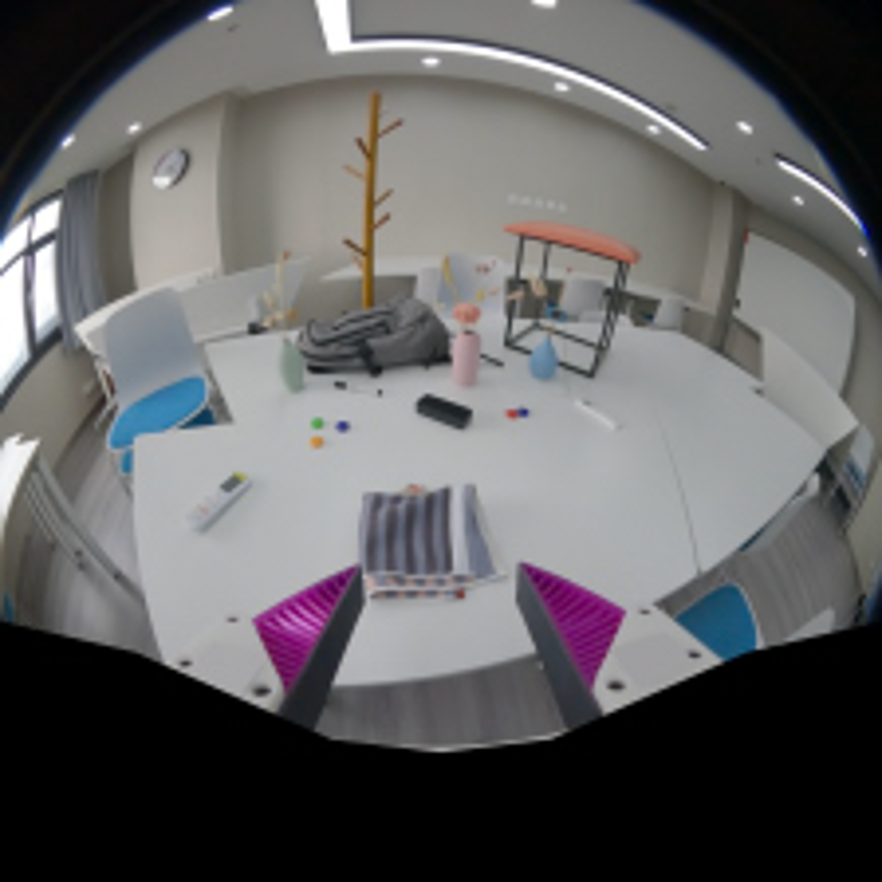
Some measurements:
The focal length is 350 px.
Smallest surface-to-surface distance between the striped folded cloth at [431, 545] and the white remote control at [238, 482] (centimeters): 24.1 centimeters
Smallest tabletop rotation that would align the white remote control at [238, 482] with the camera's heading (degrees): 18 deg
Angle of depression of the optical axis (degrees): 38 deg
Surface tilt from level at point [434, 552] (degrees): 4 deg
